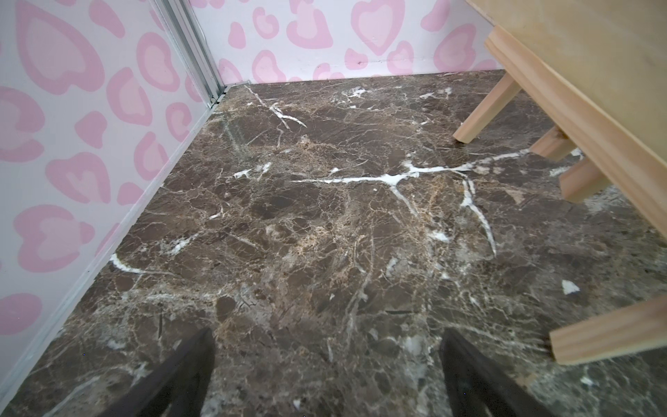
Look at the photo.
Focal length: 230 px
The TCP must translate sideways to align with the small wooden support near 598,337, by 152 millimetres to the right.
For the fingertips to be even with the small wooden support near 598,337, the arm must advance 23 millimetres.
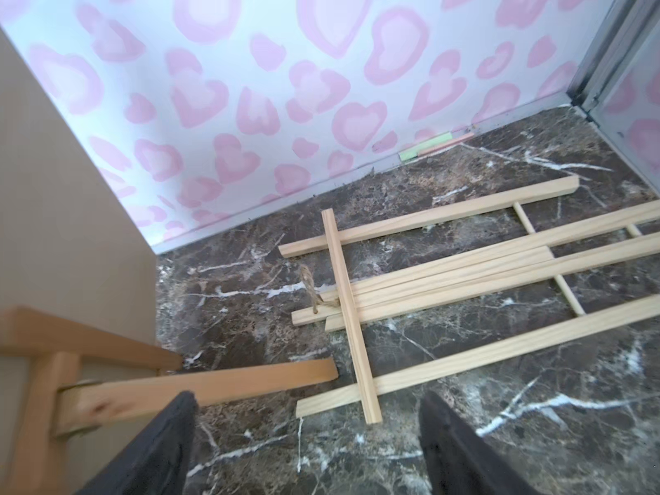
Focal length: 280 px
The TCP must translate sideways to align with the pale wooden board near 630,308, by 285 millimetres to the right.
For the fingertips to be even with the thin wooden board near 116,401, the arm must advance 41 millimetres.
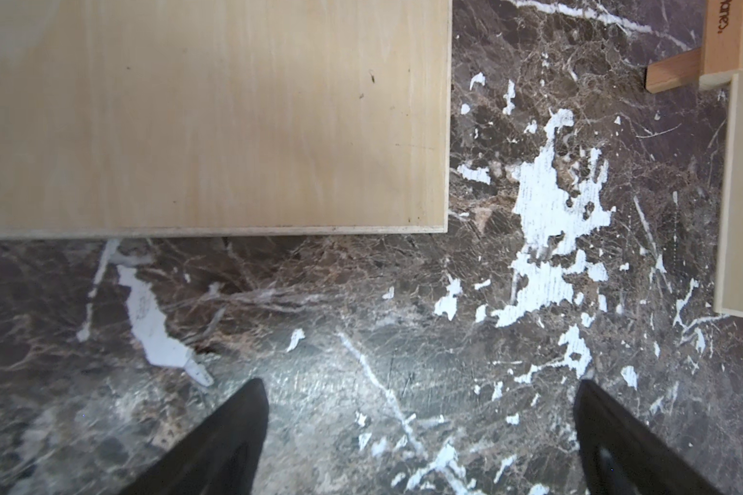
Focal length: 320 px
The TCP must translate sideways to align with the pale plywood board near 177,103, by 90 millimetres to the left.
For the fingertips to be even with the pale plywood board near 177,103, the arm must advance 62 millimetres.
